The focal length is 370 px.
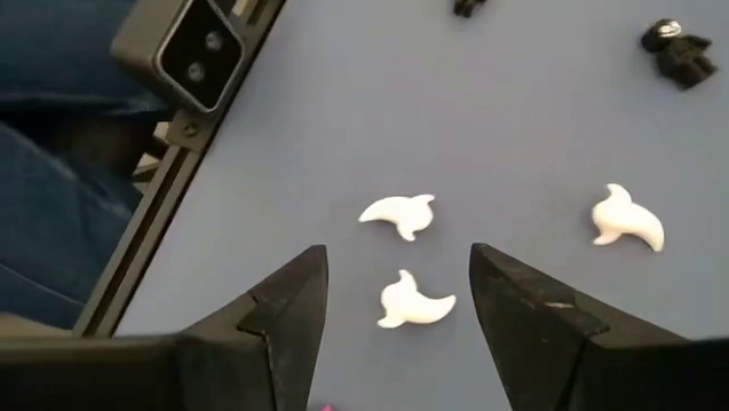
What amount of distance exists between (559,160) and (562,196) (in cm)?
1.7

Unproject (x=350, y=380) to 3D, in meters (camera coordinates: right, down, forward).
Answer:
(-0.006, 0.078, 0.165)

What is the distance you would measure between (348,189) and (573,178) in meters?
0.11

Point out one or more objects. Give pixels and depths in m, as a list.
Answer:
- black frame rail (171,172): 0.199 m

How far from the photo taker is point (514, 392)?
8.4 centimetres

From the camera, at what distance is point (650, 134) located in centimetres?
17.3

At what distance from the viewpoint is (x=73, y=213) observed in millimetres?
405

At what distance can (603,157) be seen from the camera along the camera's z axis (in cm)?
17.4

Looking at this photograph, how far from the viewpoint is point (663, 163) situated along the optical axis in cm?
16.9

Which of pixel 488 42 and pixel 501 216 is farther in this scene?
pixel 488 42

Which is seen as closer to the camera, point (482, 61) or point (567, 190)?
point (567, 190)

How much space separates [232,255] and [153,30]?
0.345 ft

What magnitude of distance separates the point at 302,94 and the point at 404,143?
0.205ft

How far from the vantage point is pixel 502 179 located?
178 millimetres

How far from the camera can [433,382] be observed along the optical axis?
16.1 centimetres

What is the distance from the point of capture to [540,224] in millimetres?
170

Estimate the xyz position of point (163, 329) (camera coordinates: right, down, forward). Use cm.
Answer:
(-9.9, 6.1, 18.3)

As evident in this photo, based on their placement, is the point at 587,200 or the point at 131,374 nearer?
the point at 131,374
